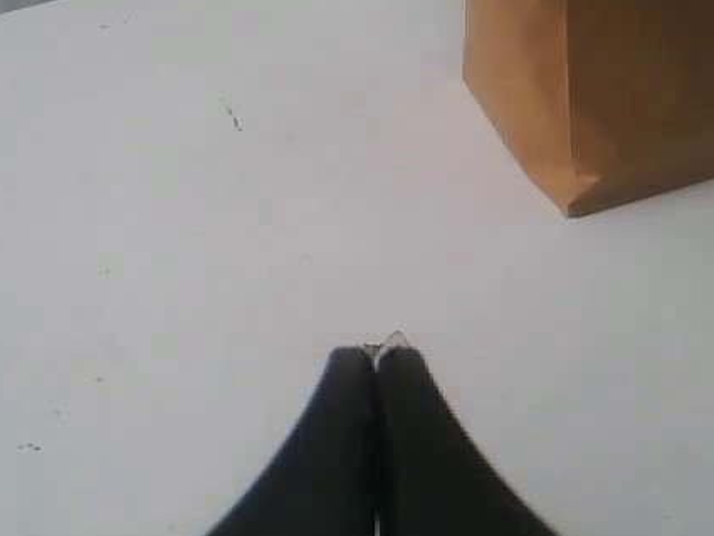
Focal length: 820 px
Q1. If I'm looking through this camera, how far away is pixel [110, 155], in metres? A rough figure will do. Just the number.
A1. 0.48

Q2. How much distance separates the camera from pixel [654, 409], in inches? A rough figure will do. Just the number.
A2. 12

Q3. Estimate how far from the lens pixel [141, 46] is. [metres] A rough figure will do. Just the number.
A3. 0.59

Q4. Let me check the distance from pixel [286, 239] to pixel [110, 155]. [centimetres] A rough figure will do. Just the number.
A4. 14

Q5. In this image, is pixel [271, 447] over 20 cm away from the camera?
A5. Yes.

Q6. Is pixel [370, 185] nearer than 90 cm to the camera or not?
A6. Yes.

